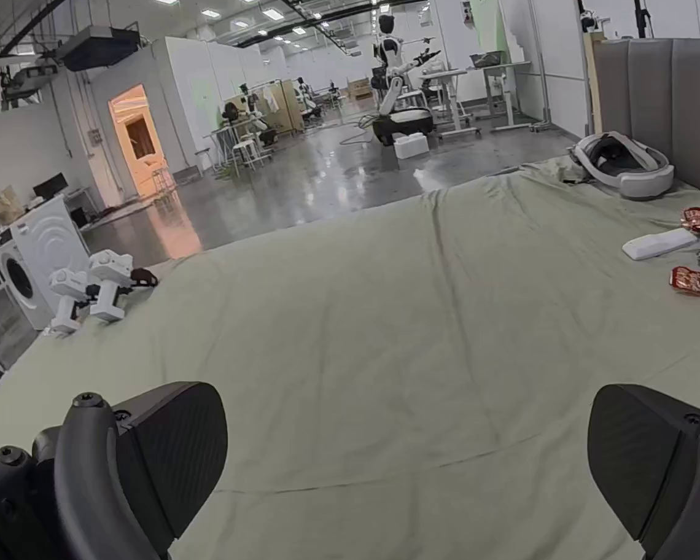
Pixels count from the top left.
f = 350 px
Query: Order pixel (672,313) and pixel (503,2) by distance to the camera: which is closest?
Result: pixel (672,313)
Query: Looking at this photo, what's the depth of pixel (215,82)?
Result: approximately 642 cm
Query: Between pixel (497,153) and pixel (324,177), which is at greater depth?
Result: pixel (324,177)
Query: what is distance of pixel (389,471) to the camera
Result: approximately 34 cm
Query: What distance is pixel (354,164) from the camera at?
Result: approximately 380 cm
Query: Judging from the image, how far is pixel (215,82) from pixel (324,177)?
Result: approximately 493 cm
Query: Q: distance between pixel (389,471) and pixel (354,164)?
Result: approximately 378 cm
